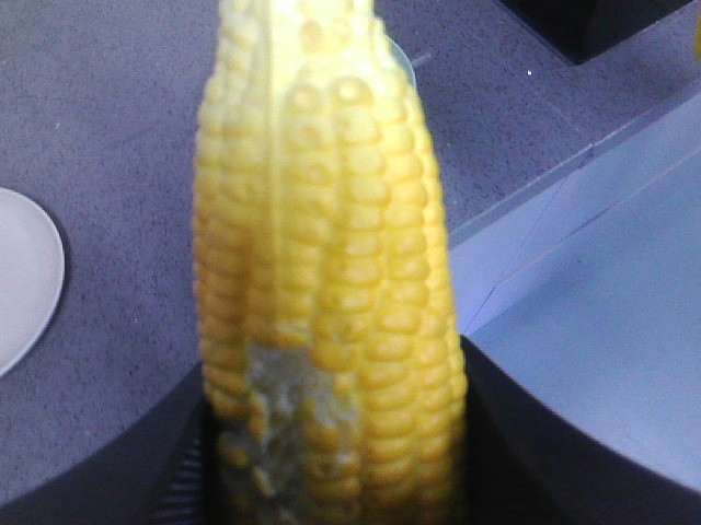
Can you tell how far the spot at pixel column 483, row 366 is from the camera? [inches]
It's roughly 3.9 inches from the lens.
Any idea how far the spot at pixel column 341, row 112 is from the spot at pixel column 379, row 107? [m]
Estimated: 0.007 metres.
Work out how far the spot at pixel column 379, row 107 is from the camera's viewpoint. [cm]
Its depth is about 8.5 centimetres.
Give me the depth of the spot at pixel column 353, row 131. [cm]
About 8.3 centimetres.
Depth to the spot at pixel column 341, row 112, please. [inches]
3.2 inches, roughly.
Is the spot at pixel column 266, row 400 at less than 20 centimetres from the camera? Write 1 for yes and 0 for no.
1
